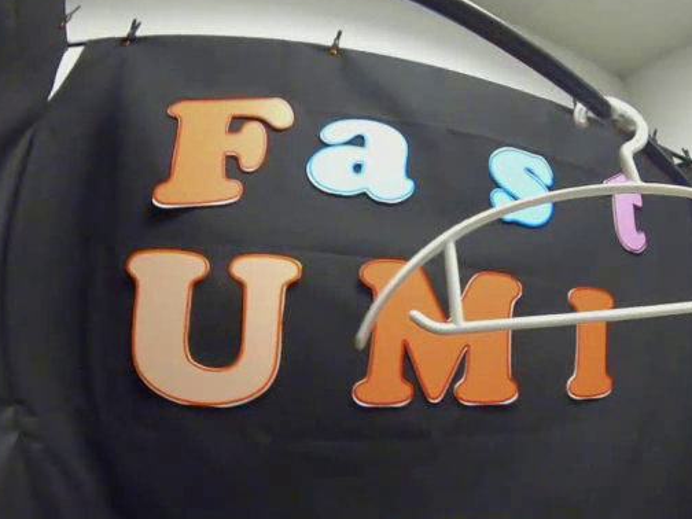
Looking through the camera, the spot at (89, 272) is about 30.0 inches away.
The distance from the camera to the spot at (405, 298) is 32.7 inches.
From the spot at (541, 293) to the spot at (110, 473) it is 38.6 inches.
